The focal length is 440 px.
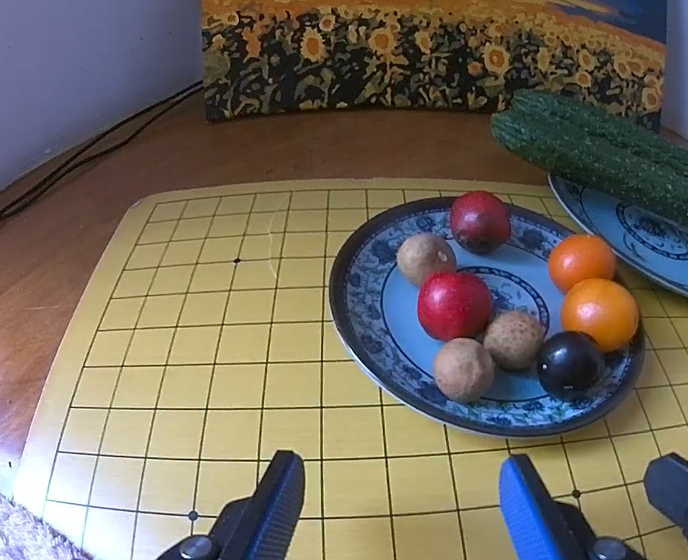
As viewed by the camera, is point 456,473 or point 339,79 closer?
point 456,473

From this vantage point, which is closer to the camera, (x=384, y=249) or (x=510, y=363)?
(x=510, y=363)

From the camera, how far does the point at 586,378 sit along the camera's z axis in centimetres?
14.3

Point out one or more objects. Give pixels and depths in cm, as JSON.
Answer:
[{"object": "sunflower painting", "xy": [432, 1], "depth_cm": 34.8}, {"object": "dark plum", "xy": [571, 365], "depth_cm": 14.3}, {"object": "yellow grid board", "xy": [188, 347], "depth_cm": 19.0}, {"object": "blue-patterned plate", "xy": [350, 318], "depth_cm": 18.2}]

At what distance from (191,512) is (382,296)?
123 mm

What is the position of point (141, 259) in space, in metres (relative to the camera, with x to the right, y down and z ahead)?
(-0.118, -0.015, 0.239)

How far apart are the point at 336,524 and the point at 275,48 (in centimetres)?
37.9

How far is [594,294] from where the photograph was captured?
160mm

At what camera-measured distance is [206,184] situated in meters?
0.300

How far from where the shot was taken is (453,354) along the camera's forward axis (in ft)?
0.496

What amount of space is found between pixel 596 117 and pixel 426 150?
0.435ft

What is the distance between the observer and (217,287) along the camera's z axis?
218 millimetres

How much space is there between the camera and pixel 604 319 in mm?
155

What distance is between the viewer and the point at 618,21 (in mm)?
346

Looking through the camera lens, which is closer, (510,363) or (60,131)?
(510,363)

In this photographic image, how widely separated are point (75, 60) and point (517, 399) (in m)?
0.479

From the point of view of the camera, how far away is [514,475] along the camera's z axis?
9.3 cm

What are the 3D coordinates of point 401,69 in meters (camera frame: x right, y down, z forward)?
(0.047, -0.198, 0.376)
